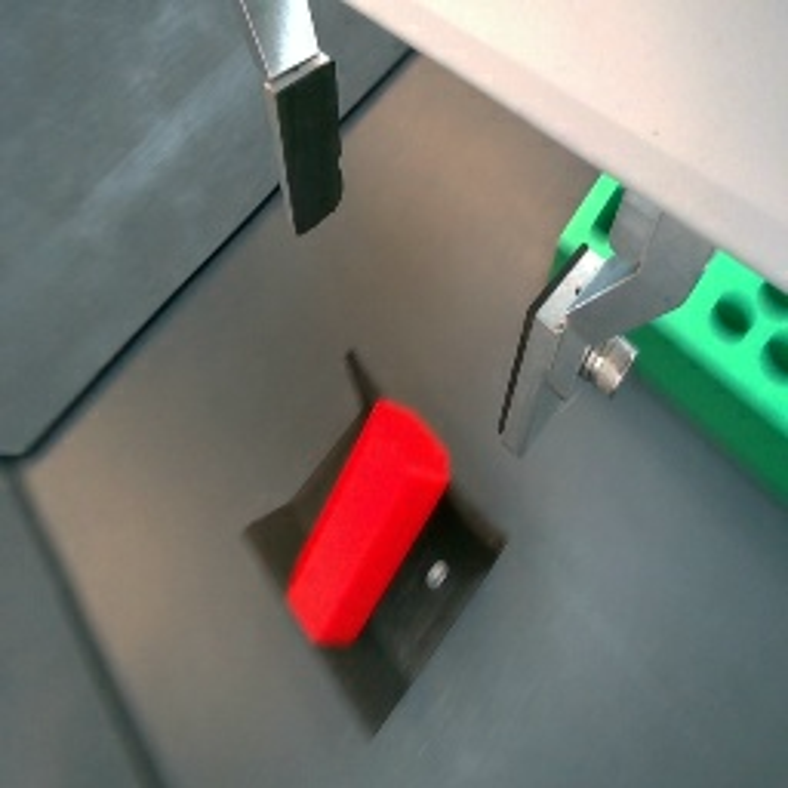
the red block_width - 4.7 centimeters
